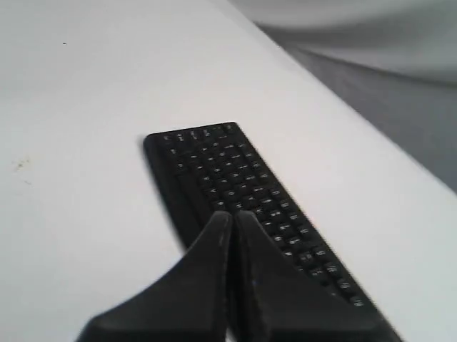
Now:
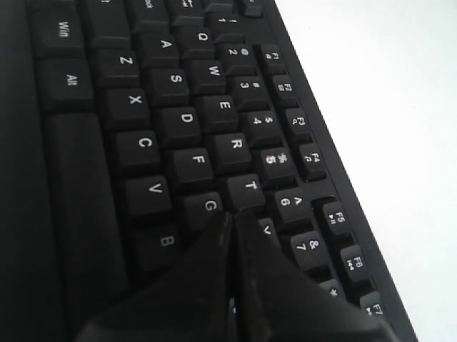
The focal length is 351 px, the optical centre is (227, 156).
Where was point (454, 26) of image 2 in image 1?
[334, 112]
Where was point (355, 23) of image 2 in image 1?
[279, 124]
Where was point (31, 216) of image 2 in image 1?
[181, 201]
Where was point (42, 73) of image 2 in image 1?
[171, 165]
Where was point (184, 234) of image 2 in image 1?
[224, 201]
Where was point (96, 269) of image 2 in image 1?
[202, 210]
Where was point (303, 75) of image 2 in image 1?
[255, 149]
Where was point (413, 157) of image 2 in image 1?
[315, 174]
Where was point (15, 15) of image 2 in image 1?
[158, 150]
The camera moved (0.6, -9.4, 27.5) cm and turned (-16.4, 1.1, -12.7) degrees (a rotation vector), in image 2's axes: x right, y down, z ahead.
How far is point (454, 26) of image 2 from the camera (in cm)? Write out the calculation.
In image 1: (334, 112)
Lens distortion: small
Without the rotation = (334, 112) rotated by (16.4, -1.1, 12.7) degrees = (353, 31)
Parallax in x = 353 - 454 = -101 px
Pixels from centre = 353 - 227 = 126 px
Depth = (focal length · move right - pixels from centre · move ahead) / parallax = (351 · 0.6 - 126 · 27.5) / (-101) = (210.6 - 3465) / (-101) = -3254.4 / (-101) = 32.2 cm
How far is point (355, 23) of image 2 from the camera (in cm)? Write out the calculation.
In image 1: (279, 124)
Lens distortion: small
Without the rotation = (279, 124) rotated by (16.4, -1.1, 12.7) degrees = (293, 31)
Parallax in x = 293 - 355 = -62 px
Pixels from centre = 293 - 227 = 66 px
Depth = (focal length · move right - pixels from centre · move ahead) / parallax = (351 · 0.6 - 66 · 27.5) / (-62) = (210.6 - 1815) / (-62) = -1604.4 / (-62) = 25.9 cm
